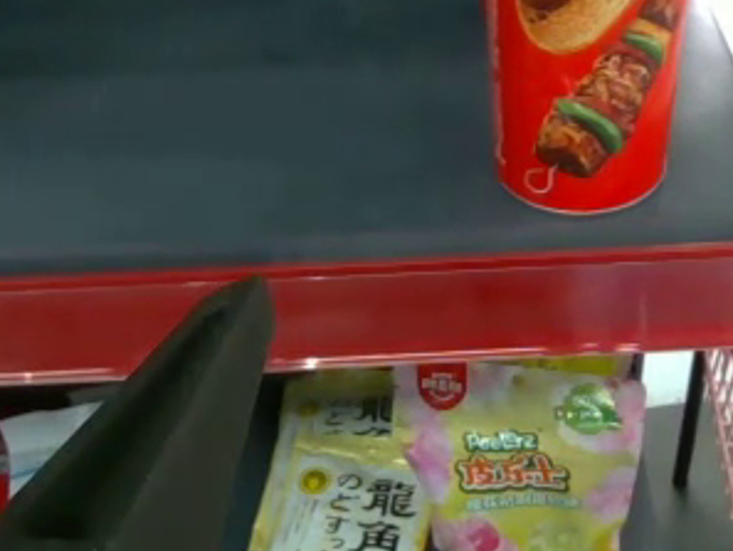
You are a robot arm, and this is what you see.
deeper of pixel [292, 137] and pixel [457, 243] = pixel [292, 137]
pixel [248, 100] z-depth (mm) = 383
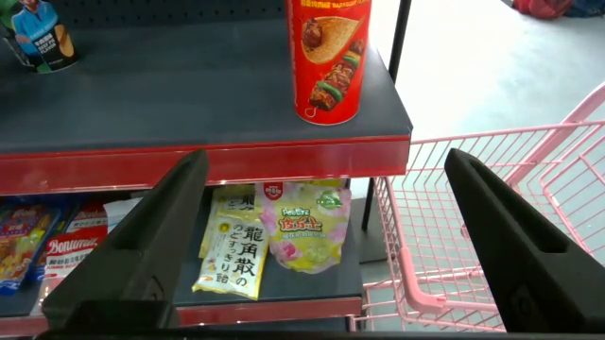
deeper of the red can at [327, 57] and pixel [205, 320] = pixel [205, 320]
pixel [19, 291] z-depth (mm) = 607
